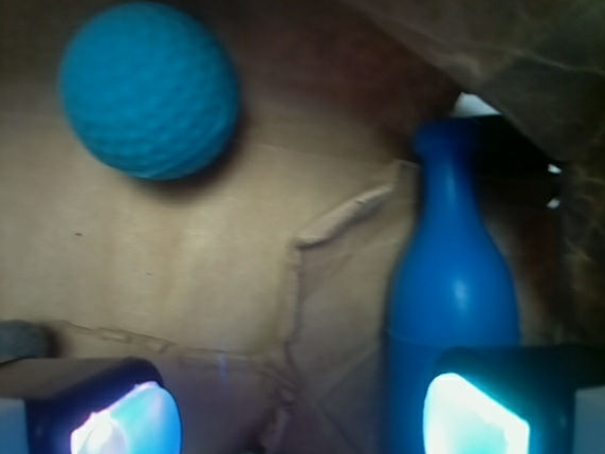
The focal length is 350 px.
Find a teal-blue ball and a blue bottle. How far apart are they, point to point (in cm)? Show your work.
Teal-blue ball: at (149, 88), depth ≈ 7.3 cm
Blue bottle: at (457, 301), depth ≈ 8.5 cm
Difference across the image ≈ 8.5 cm
Depth difference = 8.5 - 7.3 = 1.2 cm
Total distance = √(difference across the image² + depth difference²) = √(8.5² + 1.2²) = 8.6 cm
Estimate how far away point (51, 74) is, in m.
0.099
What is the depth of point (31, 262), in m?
0.097
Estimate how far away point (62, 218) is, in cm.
9.9
